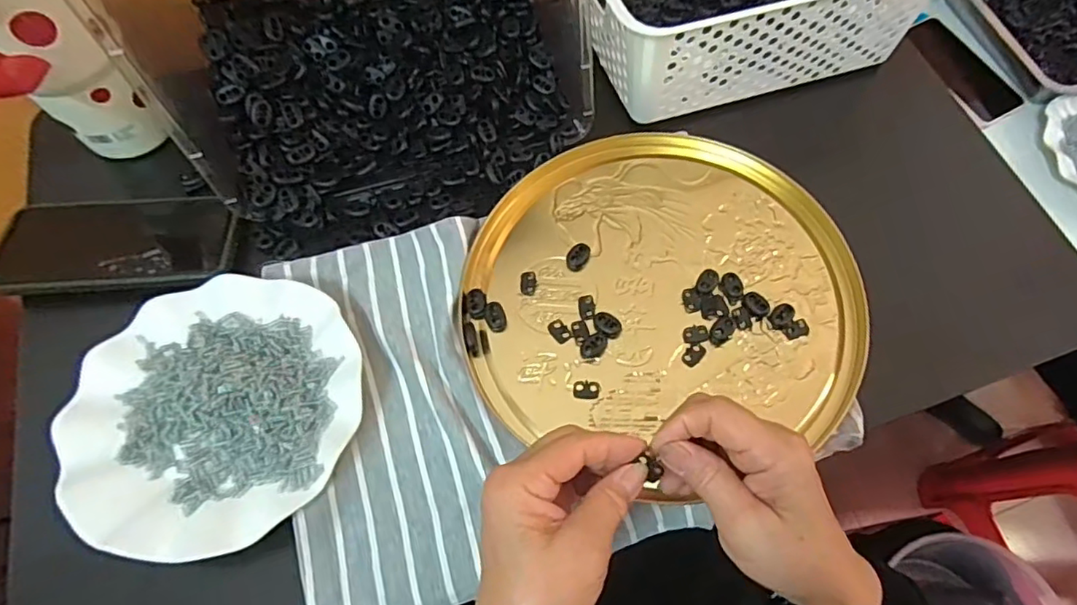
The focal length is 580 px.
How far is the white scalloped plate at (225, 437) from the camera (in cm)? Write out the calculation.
Endpoints: (53, 419), (362, 419)
Real span ≈ 20.4 cm
Span in pixels = 362 - 53 = 309 px
Depth = focal length · real span / span in pixels = 580 · 20.4 / 309 = 38.3 cm
